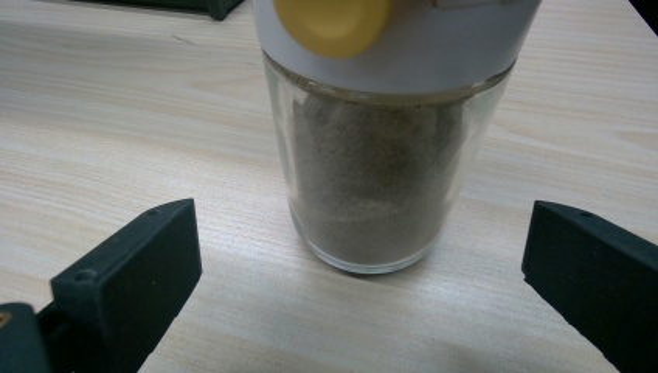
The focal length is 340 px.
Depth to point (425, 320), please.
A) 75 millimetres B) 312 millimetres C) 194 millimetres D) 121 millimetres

D

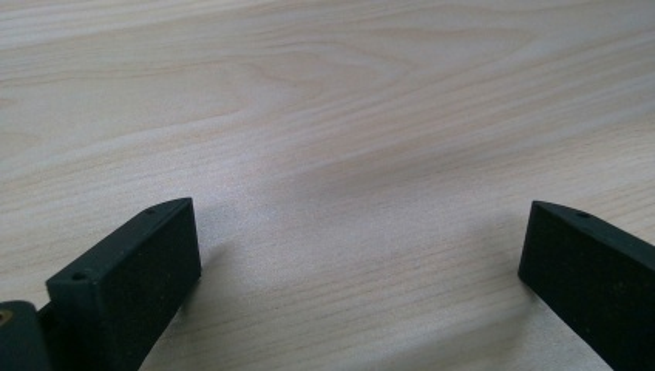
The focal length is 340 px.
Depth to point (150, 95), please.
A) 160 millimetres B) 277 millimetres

A

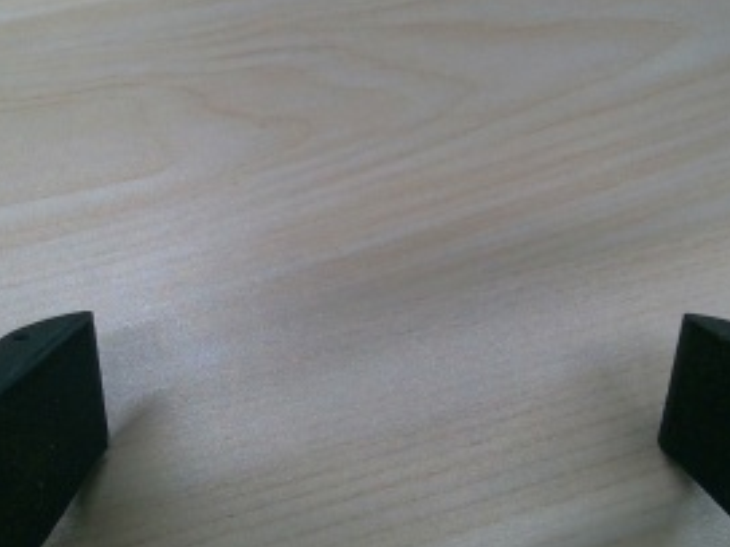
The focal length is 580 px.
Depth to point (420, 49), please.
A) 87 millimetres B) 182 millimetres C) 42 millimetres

B

